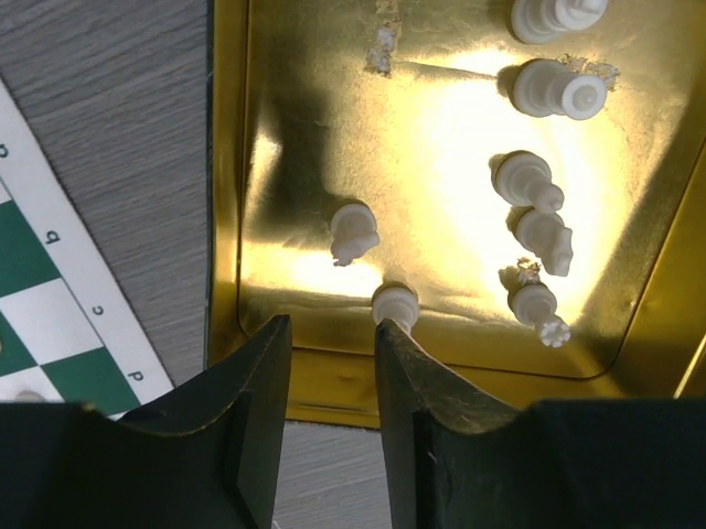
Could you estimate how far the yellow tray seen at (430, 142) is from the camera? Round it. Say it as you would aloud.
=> Eighteen centimetres
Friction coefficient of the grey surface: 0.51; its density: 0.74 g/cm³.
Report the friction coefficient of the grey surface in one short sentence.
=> The friction coefficient of the grey surface is 0.51.
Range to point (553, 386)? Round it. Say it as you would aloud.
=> Twenty-two centimetres
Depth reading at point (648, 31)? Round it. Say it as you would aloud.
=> Sixteen centimetres
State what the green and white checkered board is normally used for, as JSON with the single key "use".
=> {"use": "playing chess"}
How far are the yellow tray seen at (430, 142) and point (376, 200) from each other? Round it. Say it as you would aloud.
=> Three centimetres
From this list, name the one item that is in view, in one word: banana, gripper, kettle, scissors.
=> Gripper
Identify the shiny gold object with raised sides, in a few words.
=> A gold metal tray
